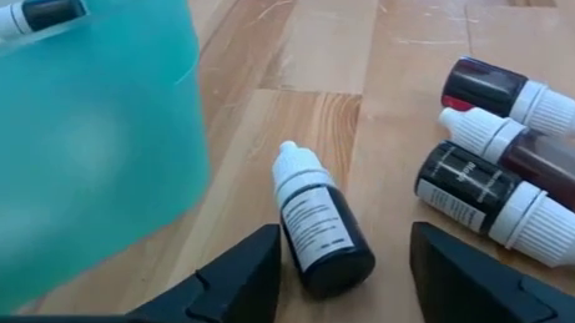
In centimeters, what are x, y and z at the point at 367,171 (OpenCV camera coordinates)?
(2.6, 0.3, 13.2)

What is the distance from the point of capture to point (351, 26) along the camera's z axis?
0.196 metres

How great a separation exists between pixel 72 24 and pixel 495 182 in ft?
0.330

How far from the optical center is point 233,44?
196 millimetres

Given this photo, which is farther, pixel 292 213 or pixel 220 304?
pixel 292 213

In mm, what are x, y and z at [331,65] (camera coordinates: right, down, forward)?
(19, -41, 175)

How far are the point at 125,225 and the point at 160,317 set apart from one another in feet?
0.203

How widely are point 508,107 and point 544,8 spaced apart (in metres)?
0.101

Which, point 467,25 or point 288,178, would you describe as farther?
point 467,25

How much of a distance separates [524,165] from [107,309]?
12.0cm

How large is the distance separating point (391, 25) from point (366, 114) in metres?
0.066

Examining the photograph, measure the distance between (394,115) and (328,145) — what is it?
2.9 cm

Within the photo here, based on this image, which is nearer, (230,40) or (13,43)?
(13,43)

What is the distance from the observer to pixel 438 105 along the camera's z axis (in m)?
0.150

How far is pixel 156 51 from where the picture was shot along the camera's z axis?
89 millimetres

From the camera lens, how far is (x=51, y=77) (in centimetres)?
7.9

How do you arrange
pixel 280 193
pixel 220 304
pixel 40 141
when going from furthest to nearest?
pixel 280 193, pixel 40 141, pixel 220 304

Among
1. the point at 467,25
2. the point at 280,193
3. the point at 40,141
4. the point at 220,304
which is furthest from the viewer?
the point at 467,25

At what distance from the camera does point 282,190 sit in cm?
11.2

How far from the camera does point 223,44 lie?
197 mm

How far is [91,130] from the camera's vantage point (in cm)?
9.2

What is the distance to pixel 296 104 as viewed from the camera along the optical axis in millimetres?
160

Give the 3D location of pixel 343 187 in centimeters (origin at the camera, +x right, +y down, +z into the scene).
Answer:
(1.8, 0.8, 12.8)
